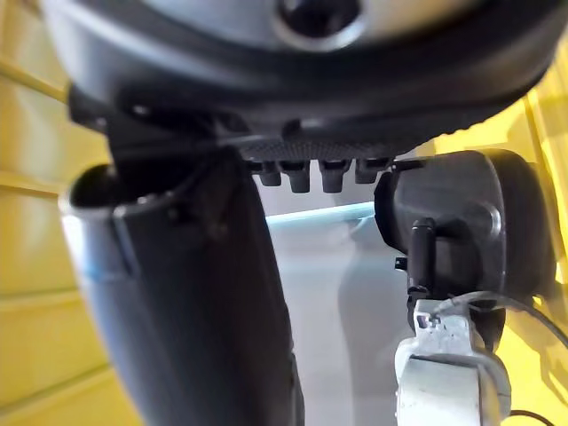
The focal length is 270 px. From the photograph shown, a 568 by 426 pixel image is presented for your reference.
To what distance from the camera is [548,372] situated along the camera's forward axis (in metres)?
0.220

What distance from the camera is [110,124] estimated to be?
5.8 centimetres

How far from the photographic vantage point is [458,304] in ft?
0.684

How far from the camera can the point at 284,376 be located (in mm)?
78

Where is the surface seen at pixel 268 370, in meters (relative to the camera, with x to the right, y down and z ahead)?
(-0.006, 0.041, 0.073)

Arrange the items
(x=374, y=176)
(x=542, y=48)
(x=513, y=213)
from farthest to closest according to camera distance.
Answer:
(x=513, y=213)
(x=374, y=176)
(x=542, y=48)

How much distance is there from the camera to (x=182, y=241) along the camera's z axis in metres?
0.052

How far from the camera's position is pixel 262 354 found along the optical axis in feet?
0.231

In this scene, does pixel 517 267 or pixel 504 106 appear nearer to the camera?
pixel 504 106

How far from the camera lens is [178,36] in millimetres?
49

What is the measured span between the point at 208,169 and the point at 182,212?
0.011 m

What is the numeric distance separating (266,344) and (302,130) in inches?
2.19

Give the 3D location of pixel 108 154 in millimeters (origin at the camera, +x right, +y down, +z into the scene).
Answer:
(-87, -30, 129)

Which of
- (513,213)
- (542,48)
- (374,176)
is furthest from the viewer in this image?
(513,213)

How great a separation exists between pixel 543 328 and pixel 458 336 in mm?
96

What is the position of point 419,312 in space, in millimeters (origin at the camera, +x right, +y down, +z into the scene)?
(101, 74, 211)

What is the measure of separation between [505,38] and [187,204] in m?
0.067

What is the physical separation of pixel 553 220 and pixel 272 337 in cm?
24.0

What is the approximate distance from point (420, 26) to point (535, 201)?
23.2cm

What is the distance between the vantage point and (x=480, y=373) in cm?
17.6

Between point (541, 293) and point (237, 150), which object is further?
point (541, 293)

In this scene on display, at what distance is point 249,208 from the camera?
0.066 metres
